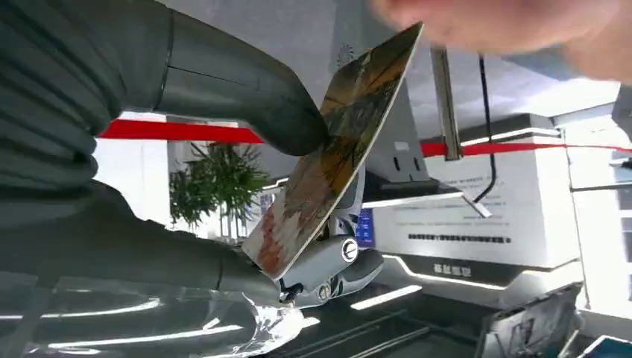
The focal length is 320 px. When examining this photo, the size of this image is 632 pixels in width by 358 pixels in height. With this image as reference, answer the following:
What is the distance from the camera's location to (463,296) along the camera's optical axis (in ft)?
15.536

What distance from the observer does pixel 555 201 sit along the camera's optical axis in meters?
4.339

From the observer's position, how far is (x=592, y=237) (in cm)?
437.1

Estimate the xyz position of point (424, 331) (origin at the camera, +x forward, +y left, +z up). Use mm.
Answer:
(4394, -1480, -2061)

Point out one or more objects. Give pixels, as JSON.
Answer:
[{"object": "card", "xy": [329, 156]}]

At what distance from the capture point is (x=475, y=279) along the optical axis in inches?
186.34

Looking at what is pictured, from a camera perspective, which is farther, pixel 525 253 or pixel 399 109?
pixel 525 253

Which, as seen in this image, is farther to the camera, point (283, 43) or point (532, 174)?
point (532, 174)

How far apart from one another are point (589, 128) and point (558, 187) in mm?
941

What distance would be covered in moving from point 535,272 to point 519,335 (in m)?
2.212

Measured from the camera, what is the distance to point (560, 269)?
415.3 cm

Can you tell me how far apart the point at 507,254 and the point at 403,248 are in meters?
1.676

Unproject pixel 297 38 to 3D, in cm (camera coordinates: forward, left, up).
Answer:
(198.9, 11.6, 88.3)

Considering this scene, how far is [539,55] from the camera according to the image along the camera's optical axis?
2552mm

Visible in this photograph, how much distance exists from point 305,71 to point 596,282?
4785 millimetres

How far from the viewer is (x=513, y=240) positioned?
174.54 inches

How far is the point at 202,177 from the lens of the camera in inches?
108.32

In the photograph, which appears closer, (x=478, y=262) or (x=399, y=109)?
(x=399, y=109)
